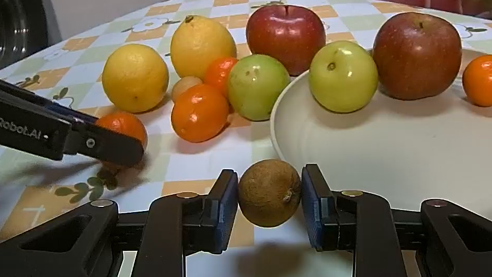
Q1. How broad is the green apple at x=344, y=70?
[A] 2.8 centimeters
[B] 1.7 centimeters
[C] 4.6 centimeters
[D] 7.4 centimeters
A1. C

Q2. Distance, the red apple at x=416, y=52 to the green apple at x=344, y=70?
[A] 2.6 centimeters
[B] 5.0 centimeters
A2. B

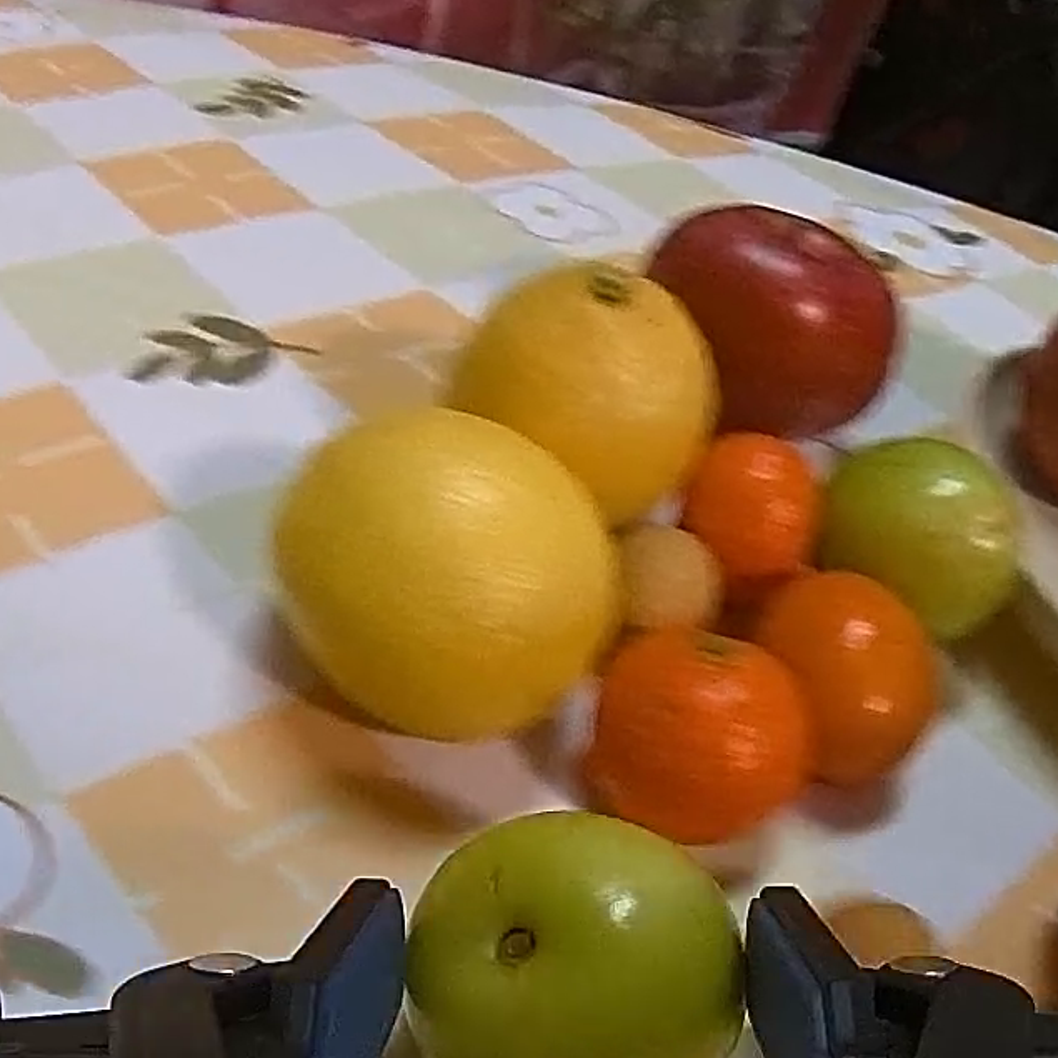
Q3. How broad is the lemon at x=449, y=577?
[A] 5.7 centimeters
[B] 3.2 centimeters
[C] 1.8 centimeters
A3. A

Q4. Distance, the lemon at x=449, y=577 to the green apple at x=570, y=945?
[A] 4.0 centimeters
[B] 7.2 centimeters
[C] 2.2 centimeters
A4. B

